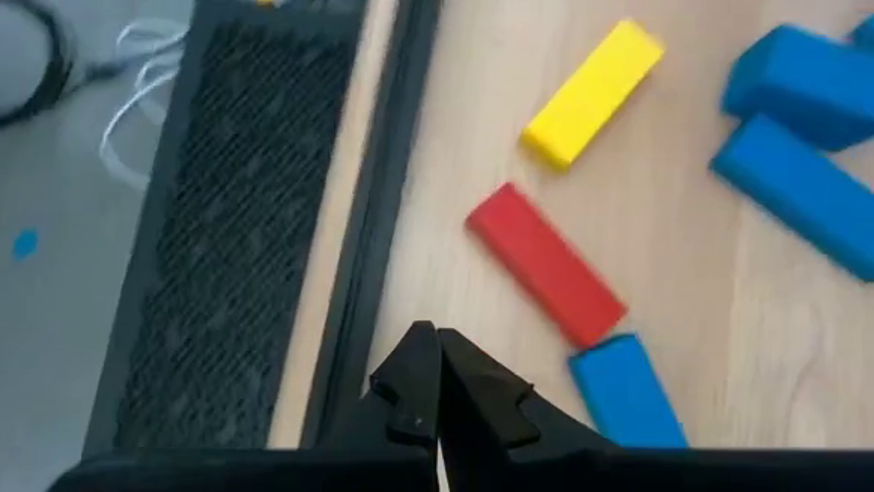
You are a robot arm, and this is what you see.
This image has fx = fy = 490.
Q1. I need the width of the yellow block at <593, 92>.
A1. To fit around the yellow block at <593, 92>, the fingers should spread 2.6 cm.

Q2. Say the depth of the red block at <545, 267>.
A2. Relative to the camera, the red block at <545, 267> sits at a depth of 20.6 cm.

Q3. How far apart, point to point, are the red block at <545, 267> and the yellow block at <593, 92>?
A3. The distance separating the red block at <545, 267> and the yellow block at <593, 92> is roughly 8.4 cm.

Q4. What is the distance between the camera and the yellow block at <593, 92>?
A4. Relative to the camera, the yellow block at <593, 92> sits at a depth of 21.8 cm.

